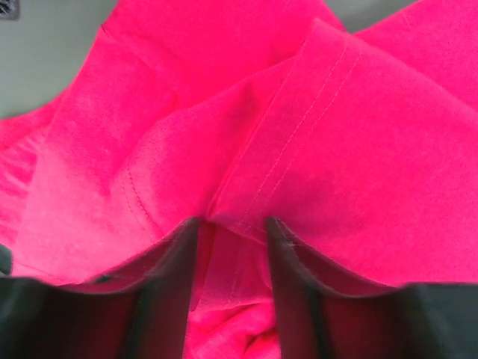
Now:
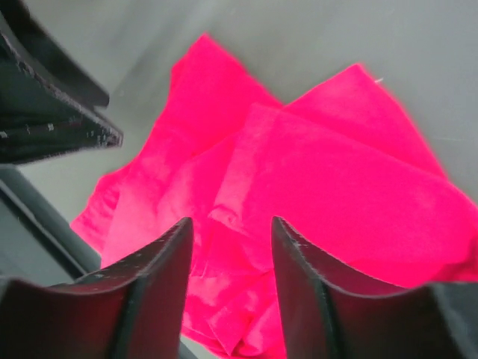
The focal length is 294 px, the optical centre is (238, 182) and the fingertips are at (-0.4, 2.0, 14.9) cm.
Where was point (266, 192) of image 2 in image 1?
[312, 187]
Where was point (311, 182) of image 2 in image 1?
[388, 175]
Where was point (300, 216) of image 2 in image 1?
[359, 227]
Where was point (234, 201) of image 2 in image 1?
[253, 196]
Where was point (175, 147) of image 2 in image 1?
[142, 84]
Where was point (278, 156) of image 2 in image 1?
[343, 127]
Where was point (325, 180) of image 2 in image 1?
[411, 175]
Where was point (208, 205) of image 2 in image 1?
[204, 195]
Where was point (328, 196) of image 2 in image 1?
[409, 200]
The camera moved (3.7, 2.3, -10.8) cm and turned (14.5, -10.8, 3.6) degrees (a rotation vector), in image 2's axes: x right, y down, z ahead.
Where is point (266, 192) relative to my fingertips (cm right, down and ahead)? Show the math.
Match in image 1: (312, 187)
Lens distortion: small
Corrected for the turn = (312, 187) rotated by (-14.5, 10.8, -3.6) degrees = (382, 260)
Shift in x = 382 - 266 = 116 px
Pixels from centre = 382 - 238 = 144 px
Depth = (focal length * move right - pixels from centre * move ahead) / shift = (294 * 3.7 - 144 * (-10.8)) / 116 = (1087.8 - (-1555.2)) / 116 = 2643 / 116 = 22.8 cm
Right of the camera = (x - centre x) * depth / focal length = (266 - 238) * 22.8 / 294 = 2.2 cm
Down from the camera = (y - centre y) * depth / focal length = (192 - 182) * 22.8 / 294 = 0.8 cm
Offset = (right, down, depth) - fingertips = (2.2, 0.8, 22.8) - (-0.4, 2.0, 14.9) = (2.6, -1.2, 7.9) cm
Between the fingers? no
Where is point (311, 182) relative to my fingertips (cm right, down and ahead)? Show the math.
Match in image 1: (388, 175)
Lens distortion: small
Corrected for the turn = (388, 175) rotated by (-14.5, 10.8, -3.6) degrees = (473, 242)
Shift in x = 473 - 311 = 162 px
Pixels from centre = 473 - 238 = 235 px
Depth = (focal length * move right - pixels from centre * move ahead) / shift = (294 * 3.7 - 235 * (-10.8)) / 162 = (1087.8 - (-2538)) / 162 = 3625.8 / 162 = 22.4 cm
Right of the camera = (x - centre x) * depth / focal length = (311 - 238) * 22.4 / 294 = 5.6 cm
Down from the camera = (y - centre y) * depth / focal length = (182 - 182) * 22.4 / 294 = 0.0 cm
Offset = (right, down, depth) - fingertips = (5.6, 0.0, 22.4) - (-0.4, 2.0, 14.9) = (6.0, -2.0, 7.5) cm
Between the fingers? no
